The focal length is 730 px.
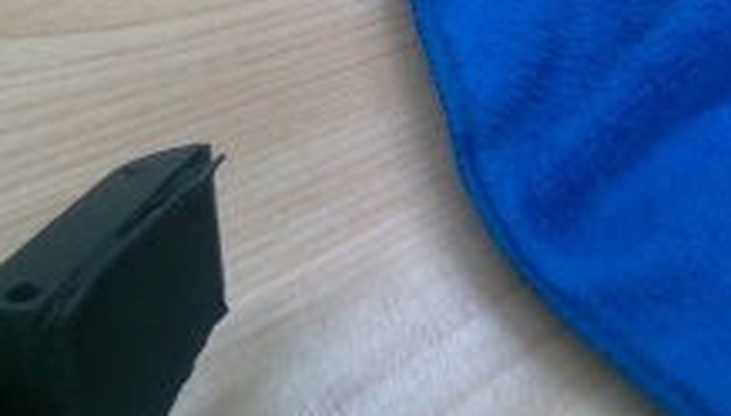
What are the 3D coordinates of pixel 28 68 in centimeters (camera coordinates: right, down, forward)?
(-6.7, -2.8, 14.9)

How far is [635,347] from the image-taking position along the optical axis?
0.397 feet

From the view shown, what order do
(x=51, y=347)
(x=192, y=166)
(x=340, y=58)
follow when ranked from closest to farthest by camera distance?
1. (x=51, y=347)
2. (x=192, y=166)
3. (x=340, y=58)

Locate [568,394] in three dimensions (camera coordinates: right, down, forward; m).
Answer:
(0.034, 0.031, 0.121)

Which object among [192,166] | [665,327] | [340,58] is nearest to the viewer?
[192,166]

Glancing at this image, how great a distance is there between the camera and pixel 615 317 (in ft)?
0.403

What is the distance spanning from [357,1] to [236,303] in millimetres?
71

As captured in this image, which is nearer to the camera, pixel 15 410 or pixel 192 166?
pixel 15 410

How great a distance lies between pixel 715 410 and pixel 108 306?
0.096 m

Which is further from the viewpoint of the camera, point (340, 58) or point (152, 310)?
point (340, 58)

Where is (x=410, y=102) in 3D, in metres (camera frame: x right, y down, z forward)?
(0.009, -0.022, 0.147)

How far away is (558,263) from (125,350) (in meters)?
0.077

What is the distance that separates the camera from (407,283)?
0.426ft

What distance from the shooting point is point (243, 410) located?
0.121 m

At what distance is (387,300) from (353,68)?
50 millimetres

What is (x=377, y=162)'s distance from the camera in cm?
14.0

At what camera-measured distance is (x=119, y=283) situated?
7.3 centimetres

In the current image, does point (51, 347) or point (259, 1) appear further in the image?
point (259, 1)

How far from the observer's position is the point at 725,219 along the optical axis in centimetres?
13.2

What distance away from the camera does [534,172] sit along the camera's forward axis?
0.133 metres

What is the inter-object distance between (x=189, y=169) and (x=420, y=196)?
5.7cm

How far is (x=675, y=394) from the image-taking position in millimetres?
118

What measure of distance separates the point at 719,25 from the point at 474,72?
1.93 inches
